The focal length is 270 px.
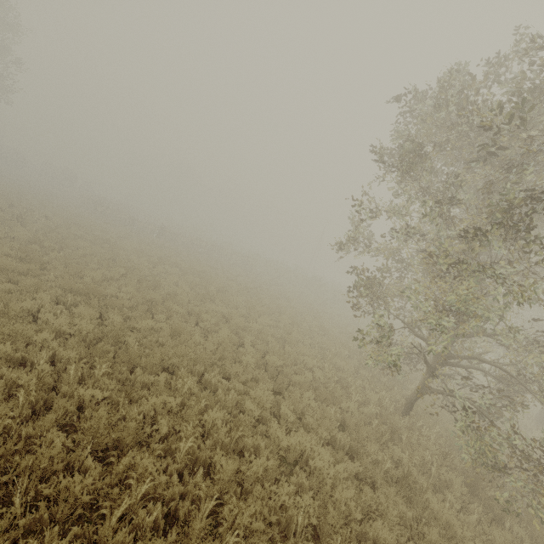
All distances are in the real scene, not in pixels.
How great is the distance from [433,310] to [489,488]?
201 inches

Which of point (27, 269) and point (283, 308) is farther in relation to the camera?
point (283, 308)

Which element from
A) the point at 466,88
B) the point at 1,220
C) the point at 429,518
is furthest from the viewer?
the point at 1,220

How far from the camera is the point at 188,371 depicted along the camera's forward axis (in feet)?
25.2

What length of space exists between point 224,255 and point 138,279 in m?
20.0

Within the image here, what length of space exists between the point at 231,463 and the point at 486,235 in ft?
20.8

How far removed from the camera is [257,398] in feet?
23.6

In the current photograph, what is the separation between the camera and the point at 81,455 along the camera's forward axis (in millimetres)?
4340

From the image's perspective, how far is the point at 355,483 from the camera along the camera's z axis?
219 inches

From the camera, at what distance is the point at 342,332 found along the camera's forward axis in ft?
60.8

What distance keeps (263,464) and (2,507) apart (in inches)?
151

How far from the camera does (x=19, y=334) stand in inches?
242

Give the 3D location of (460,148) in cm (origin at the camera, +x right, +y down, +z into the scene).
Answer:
(518, -340, 749)

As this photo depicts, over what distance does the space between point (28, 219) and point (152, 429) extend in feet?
55.5

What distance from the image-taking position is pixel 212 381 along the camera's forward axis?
7441mm

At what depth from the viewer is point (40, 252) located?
12008mm

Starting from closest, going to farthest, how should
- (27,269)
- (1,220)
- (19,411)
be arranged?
(19,411), (27,269), (1,220)

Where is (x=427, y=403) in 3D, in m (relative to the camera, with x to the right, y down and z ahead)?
(6.33, 5.36, 11.09)

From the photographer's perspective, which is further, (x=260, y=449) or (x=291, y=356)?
(x=291, y=356)

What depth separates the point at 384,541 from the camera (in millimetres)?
4801

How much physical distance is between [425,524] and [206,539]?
4675mm

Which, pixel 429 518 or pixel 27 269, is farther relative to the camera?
pixel 27 269

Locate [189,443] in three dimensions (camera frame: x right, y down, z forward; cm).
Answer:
(-147, 307, 488)
